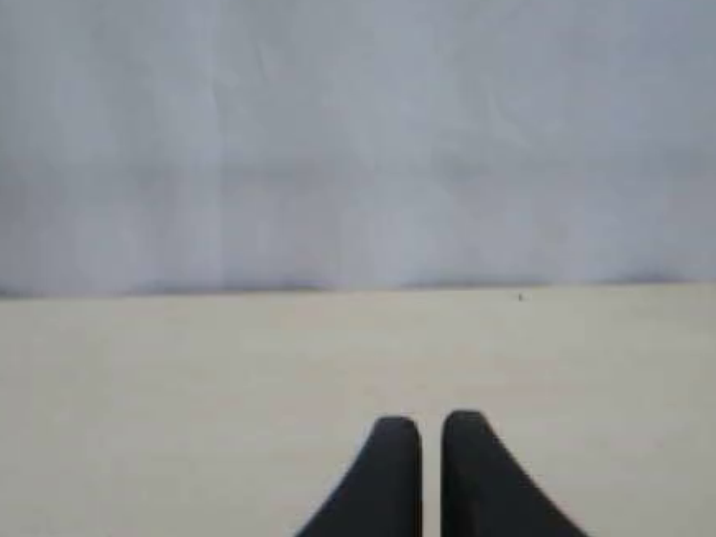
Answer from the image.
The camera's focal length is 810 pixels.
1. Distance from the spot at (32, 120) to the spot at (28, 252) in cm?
11.9 centimeters
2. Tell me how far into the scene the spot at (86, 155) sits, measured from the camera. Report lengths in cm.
64.9 centimeters
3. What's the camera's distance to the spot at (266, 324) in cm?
67.3 centimeters
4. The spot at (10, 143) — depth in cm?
64.5 centimeters
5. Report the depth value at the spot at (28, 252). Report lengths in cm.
69.5 centimeters
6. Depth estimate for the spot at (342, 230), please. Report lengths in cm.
67.6 centimeters
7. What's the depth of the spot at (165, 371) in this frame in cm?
60.5 centimeters
